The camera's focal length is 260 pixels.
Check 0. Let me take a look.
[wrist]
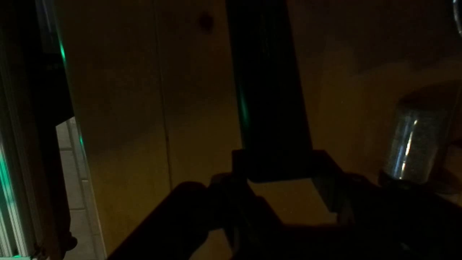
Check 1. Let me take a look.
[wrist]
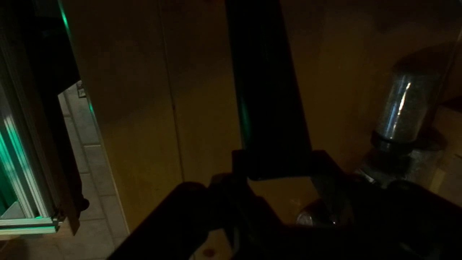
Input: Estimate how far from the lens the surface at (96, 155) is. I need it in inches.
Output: 53.0 inches.
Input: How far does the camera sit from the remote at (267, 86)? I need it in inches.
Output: 6.3 inches.
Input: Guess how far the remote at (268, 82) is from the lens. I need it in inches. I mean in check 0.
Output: 6.3 inches.
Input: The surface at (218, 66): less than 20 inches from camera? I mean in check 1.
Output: Yes.
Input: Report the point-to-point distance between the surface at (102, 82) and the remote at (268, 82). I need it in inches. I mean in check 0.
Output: 6.2 inches.
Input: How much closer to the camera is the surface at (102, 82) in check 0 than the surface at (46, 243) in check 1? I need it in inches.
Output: 53.8 inches.
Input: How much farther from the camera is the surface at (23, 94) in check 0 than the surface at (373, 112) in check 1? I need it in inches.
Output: 2.2 inches.
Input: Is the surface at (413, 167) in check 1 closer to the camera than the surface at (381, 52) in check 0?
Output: No.
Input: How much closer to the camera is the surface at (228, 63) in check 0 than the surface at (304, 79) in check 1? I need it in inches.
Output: 1.5 inches.
